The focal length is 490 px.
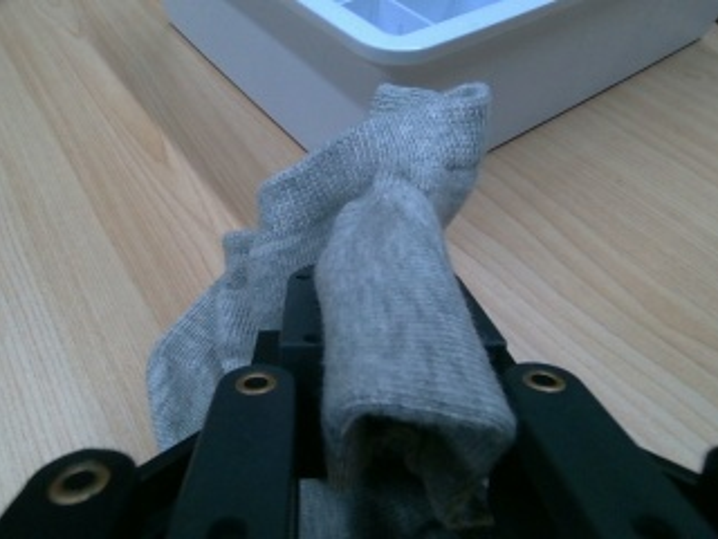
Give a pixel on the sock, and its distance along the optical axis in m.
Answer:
[382,295], 0.075 m

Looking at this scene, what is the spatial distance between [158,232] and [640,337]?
7.73 inches

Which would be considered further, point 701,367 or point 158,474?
point 701,367

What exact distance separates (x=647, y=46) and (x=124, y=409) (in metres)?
0.318

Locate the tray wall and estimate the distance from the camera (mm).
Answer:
(575,77), 248 mm

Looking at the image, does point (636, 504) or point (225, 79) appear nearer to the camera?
point (636, 504)

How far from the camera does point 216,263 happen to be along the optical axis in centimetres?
19.6

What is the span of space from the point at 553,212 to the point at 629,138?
0.258 feet

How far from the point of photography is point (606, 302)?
0.198 meters

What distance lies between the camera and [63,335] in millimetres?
171

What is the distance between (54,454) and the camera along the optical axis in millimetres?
146

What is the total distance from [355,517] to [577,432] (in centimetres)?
4.1

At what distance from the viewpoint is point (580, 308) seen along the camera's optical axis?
7.67 inches

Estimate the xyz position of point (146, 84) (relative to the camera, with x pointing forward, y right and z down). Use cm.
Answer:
(26.9, -12.1, -10.5)

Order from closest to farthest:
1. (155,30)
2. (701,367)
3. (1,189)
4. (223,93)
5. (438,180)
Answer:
(438,180)
(701,367)
(1,189)
(223,93)
(155,30)

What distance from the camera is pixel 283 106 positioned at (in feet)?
0.770

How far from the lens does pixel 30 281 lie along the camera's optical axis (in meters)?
0.184

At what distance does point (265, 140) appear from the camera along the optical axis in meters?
0.245

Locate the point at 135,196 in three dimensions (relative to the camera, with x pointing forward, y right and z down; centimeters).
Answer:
(21.5, -10.2, -3.3)
